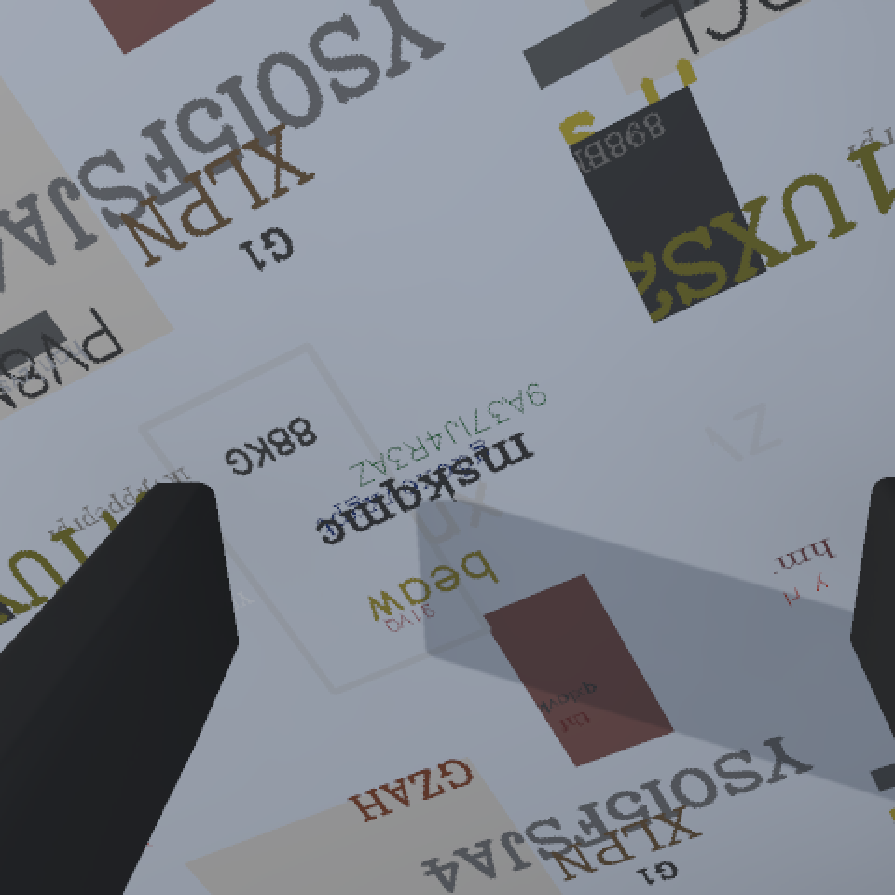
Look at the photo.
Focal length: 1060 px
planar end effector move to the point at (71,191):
2 inches left / 2 inches up
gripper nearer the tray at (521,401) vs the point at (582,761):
the tray
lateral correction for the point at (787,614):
right
